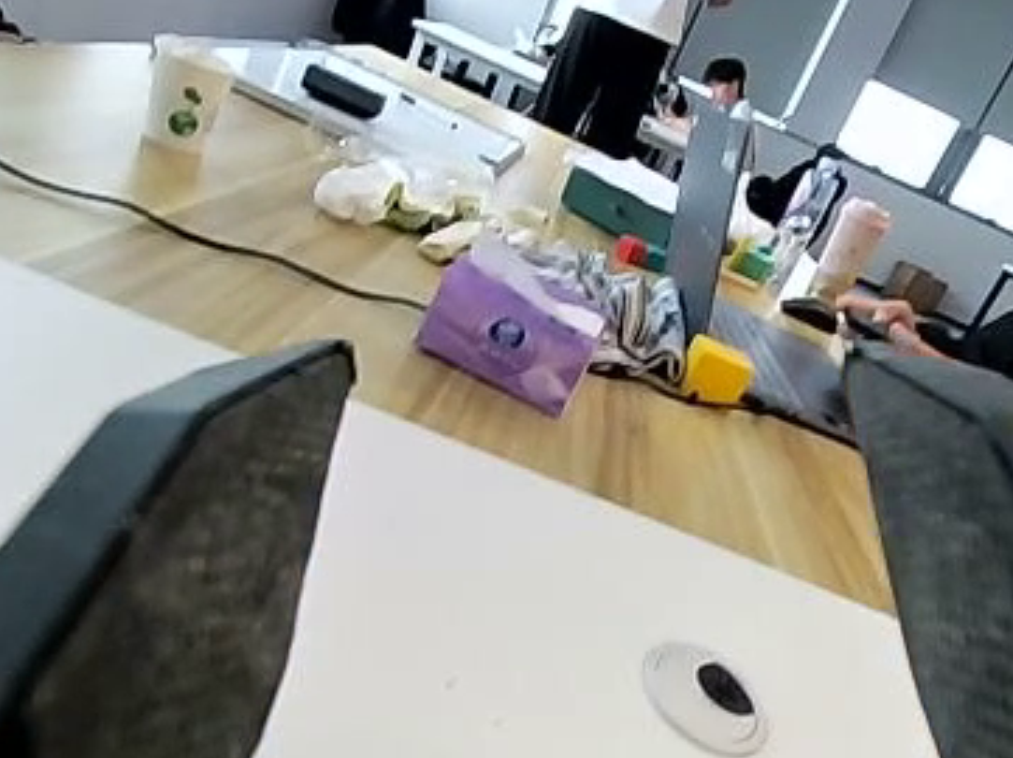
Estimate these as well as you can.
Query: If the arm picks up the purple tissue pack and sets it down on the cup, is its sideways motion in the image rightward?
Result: No.
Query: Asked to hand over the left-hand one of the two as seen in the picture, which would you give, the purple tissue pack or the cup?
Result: The cup.
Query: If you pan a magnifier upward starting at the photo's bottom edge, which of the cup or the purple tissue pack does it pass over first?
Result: The purple tissue pack.
